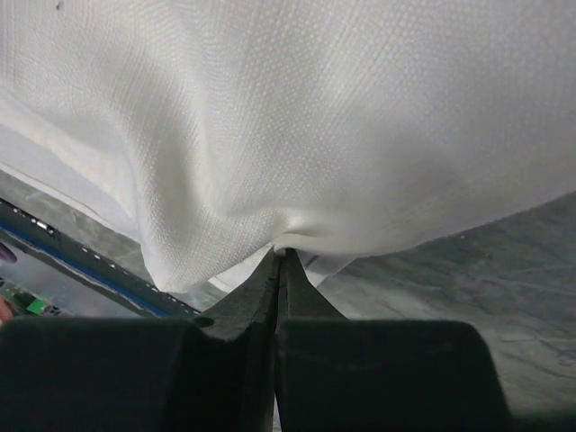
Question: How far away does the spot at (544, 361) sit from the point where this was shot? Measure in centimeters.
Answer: 13.5 centimeters.

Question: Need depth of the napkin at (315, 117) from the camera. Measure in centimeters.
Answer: Close to 8.8 centimeters.

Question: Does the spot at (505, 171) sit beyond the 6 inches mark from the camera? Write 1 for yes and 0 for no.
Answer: 0

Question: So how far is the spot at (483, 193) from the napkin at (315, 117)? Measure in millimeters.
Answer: approx 45 millimeters

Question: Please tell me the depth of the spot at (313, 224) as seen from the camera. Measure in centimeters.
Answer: Somewhere near 11.8 centimeters.

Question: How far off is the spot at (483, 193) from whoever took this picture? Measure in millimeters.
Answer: Its depth is about 85 millimeters.

